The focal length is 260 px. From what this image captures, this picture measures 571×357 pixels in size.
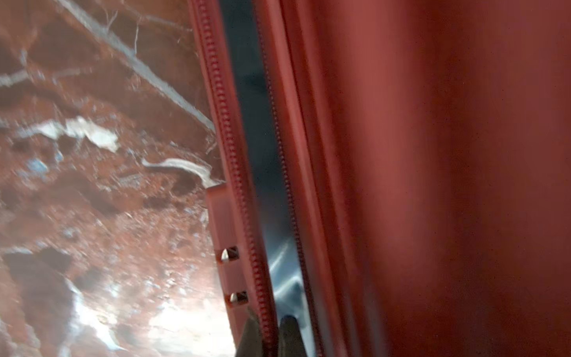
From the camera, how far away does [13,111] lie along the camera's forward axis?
15.7 cm

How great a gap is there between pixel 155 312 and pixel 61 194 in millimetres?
97

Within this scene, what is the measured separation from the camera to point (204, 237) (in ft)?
0.637

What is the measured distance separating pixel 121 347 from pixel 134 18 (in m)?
0.214

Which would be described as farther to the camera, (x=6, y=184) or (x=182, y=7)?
(x=182, y=7)

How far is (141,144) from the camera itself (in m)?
0.181

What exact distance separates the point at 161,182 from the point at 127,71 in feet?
0.247

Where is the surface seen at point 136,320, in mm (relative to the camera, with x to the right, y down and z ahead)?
(-104, 92, 178)

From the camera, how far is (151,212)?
18.2cm

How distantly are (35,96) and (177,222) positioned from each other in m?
0.116

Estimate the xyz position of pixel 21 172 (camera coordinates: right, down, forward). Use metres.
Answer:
(-0.166, -0.003, 0.158)

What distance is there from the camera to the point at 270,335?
0.265 ft

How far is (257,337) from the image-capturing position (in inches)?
3.23

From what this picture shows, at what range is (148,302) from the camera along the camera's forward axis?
181 mm

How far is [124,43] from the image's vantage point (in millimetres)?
178

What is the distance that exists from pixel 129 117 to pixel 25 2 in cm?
8.7

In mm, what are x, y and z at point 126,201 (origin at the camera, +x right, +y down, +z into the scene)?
(-110, 15, 177)

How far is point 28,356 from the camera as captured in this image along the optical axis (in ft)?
0.515

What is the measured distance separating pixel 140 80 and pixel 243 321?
166 millimetres

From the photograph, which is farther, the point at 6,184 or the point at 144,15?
the point at 144,15
